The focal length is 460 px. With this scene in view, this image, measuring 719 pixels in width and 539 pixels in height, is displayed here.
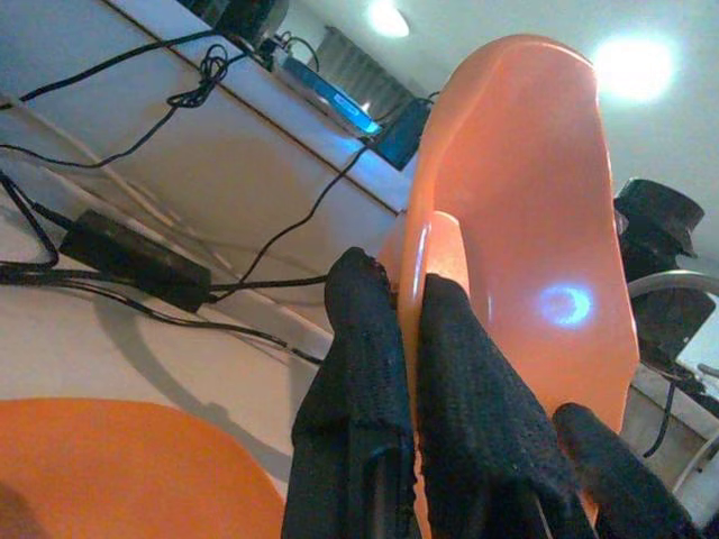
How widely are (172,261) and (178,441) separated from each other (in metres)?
0.222

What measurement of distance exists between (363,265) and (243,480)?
22.6 cm

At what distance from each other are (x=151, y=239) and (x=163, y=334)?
113 mm

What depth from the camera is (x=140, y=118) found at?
0.420 meters

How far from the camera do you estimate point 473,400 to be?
6.3cm

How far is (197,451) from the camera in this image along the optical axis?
0.262 metres

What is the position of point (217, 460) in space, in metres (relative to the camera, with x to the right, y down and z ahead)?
(-0.084, 0.108, 0.266)

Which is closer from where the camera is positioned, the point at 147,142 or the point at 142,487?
the point at 142,487

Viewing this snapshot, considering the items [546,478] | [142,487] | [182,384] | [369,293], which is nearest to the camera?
[546,478]

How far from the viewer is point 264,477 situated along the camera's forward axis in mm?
279

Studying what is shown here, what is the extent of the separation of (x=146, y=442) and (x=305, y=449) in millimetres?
222

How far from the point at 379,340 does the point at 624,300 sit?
7.41 inches

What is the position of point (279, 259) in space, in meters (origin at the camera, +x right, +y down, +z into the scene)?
(-0.088, -0.016, 0.492)

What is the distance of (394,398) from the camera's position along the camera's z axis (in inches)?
2.46

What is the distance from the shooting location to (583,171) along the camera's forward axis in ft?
0.622

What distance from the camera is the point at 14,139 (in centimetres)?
39.9

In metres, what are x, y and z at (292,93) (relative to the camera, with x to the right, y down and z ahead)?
(-0.065, -0.174, 0.433)

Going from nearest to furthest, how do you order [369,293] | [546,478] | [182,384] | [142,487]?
[546,478] → [369,293] → [142,487] → [182,384]

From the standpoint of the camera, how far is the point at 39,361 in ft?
0.889

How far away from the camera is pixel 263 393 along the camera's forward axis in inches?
15.89

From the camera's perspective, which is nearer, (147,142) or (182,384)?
(182,384)

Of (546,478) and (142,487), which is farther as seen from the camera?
(142,487)
